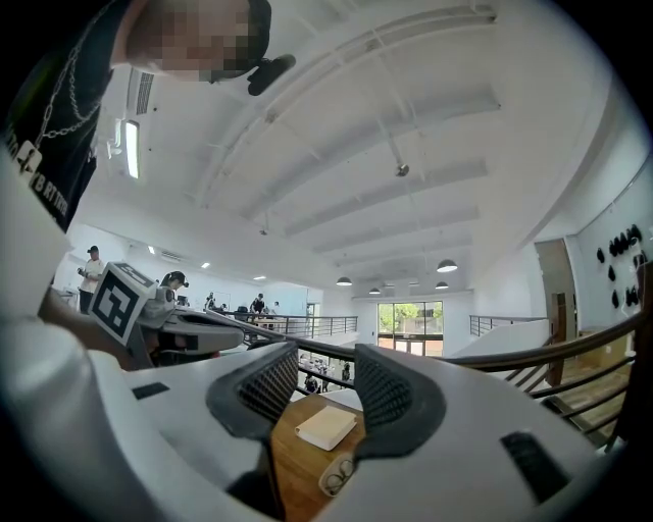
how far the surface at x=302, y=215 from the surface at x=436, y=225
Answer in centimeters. That's roughly 355.4 centimeters.
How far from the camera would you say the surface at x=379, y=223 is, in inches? Roughly 161.3 inches.
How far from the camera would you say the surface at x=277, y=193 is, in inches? The surface at x=277, y=193 sits about 117.5 inches away.
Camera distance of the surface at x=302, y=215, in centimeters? Somewhere near 400.6 centimeters.
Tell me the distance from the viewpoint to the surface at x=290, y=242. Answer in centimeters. Approximately 515.2 centimeters.
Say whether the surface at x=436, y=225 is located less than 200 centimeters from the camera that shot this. No.
